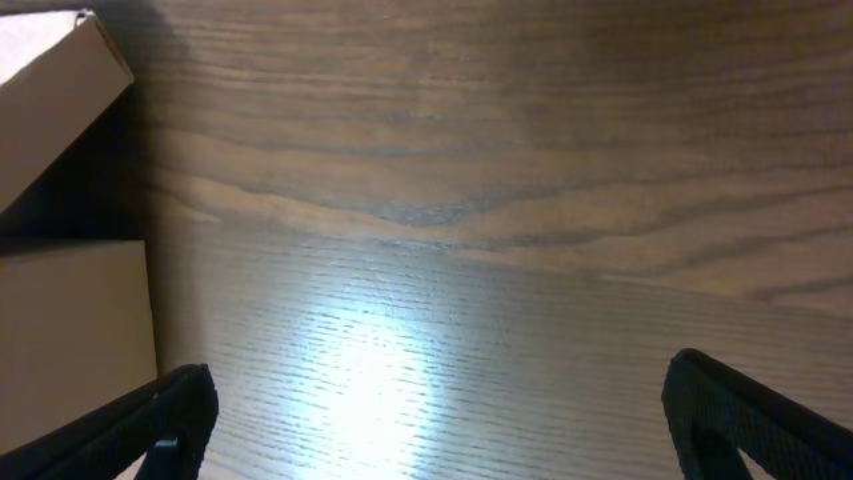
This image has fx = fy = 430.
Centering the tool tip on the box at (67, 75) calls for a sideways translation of 185 mm left.
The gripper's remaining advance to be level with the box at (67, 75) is 163 mm.
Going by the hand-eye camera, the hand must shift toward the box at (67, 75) up.
